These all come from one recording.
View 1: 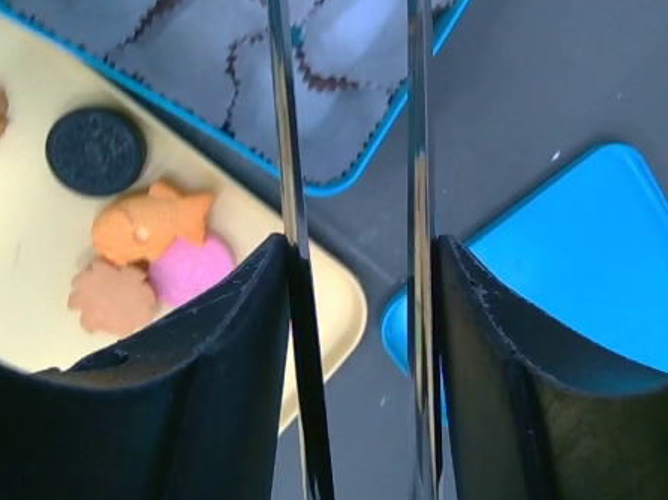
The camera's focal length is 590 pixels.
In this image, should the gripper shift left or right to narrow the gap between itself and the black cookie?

left

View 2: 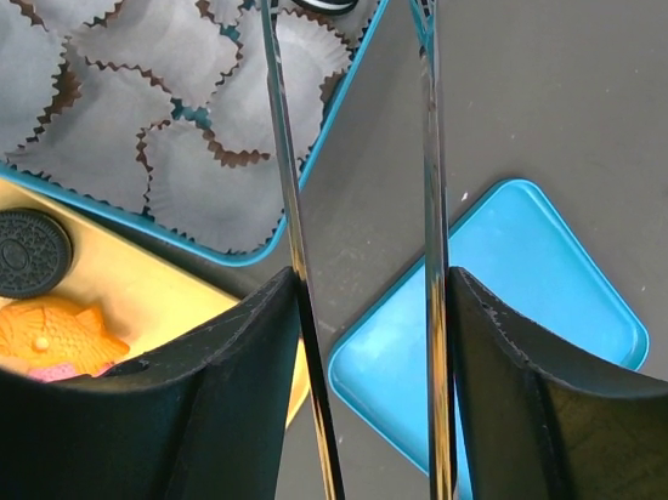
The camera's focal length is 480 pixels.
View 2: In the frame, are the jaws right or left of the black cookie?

right

